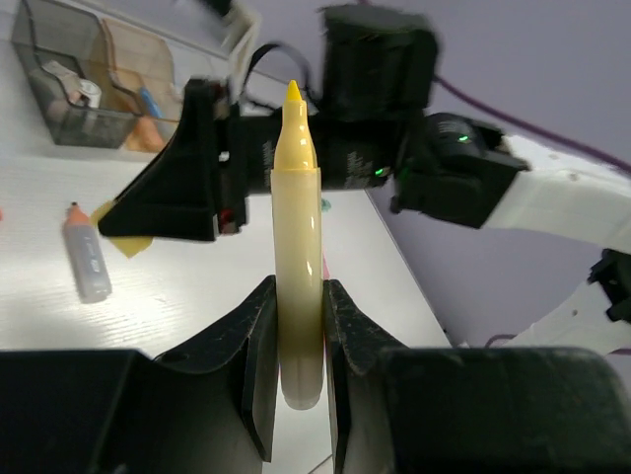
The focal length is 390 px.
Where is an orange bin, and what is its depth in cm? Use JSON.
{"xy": [133, 74], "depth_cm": 54.7}
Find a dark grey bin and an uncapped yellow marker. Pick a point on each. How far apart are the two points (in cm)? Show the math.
Dark grey bin: at (59, 94), depth: about 38.0 cm
Uncapped yellow marker: at (297, 238), depth: about 11.4 cm
Offset in the image plane: about 29.1 cm
Depth offset = 38.0 - 11.4 = 26.6 cm
Total distance = sqrt(offset in the image plane^2 + depth offset^2) = sqrt(29.1^2 + 26.6^2) = 39.4 cm
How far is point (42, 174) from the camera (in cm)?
38.1
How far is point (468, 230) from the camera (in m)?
0.83
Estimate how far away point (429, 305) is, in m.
0.82
